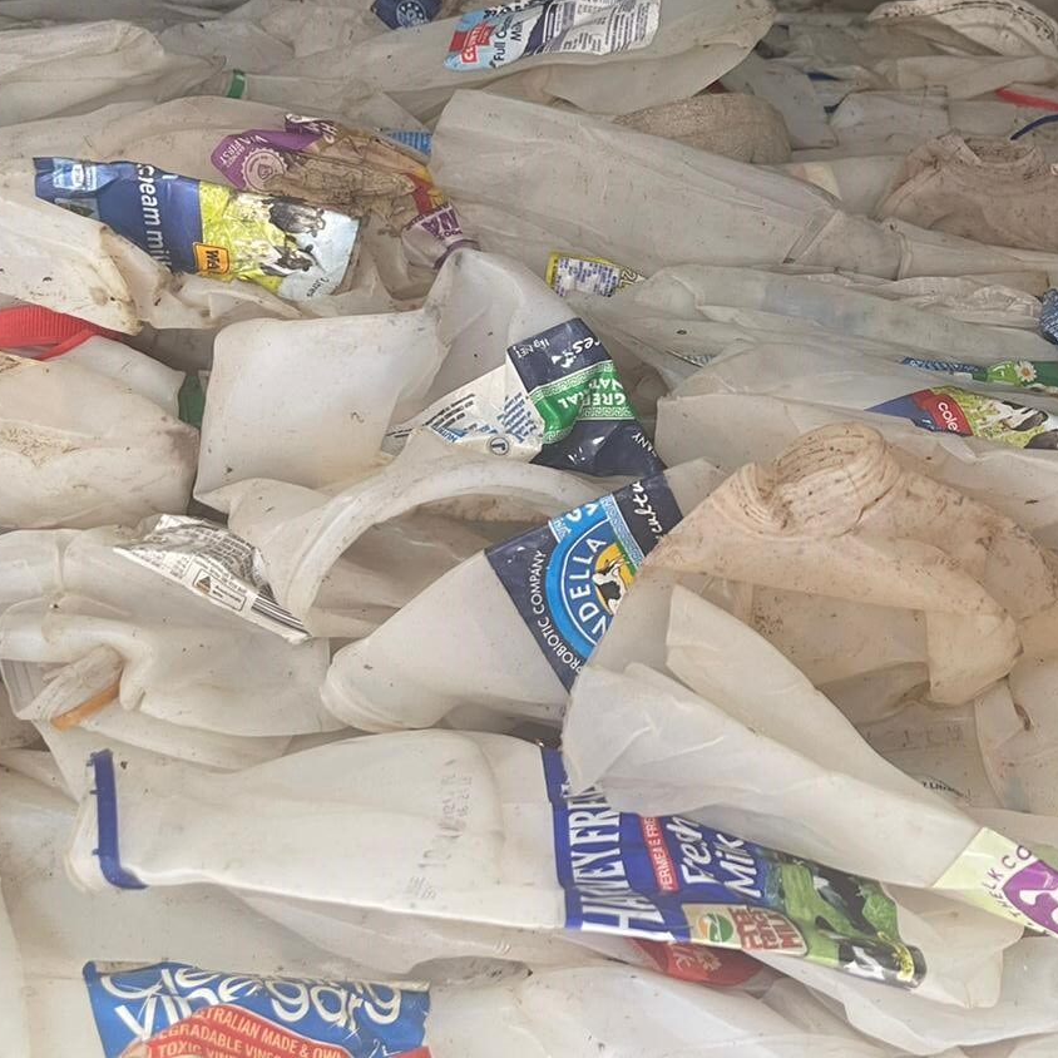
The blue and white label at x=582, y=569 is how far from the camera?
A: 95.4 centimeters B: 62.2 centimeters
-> B
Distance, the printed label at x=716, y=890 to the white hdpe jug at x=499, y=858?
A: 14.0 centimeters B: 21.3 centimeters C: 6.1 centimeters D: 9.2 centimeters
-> C
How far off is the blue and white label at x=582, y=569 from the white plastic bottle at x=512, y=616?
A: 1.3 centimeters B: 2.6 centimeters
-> B
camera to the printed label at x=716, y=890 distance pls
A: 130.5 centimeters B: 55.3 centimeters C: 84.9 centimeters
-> B
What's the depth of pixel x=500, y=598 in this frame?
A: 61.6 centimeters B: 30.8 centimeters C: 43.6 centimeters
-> A
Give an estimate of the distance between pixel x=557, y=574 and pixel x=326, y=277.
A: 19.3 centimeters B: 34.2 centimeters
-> A
